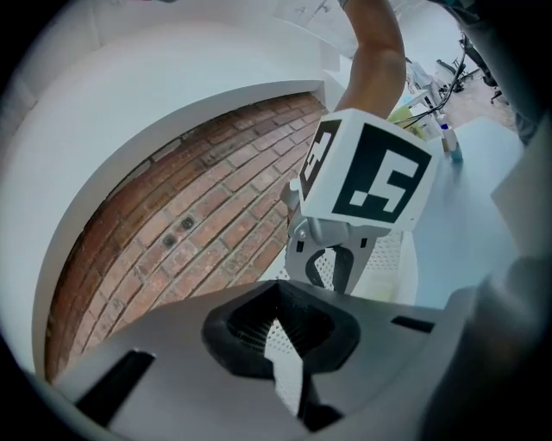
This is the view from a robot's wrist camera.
Quick one: how much further out is the spot at pixel (318,114) than the spot at pixel (345,249)? I need it in m. Round it.
0.53 m
Tell me if the spot at pixel (335,217) is farther away than the spot at pixel (283,219).
No
camera to the spot at pixel (207,115) distance pls
I need it in m. Round it.
0.32 m
Not the pixel distance, the real one: how far is the spot at pixel (283,219) from the spot at pixel (335,217)? I need it in m. Round it.
0.35 m
From the spot at pixel (345,249), how far is the spot at pixel (181,170)? I need it in m. Round it.
0.46 m
Along the viewing direction, how far away is the spot at pixel (181,170)? I need it in m. Round it.
0.33 m
What distance is the spot at pixel (329,267) from the camera at? I need it in m. Round it.
0.35 m
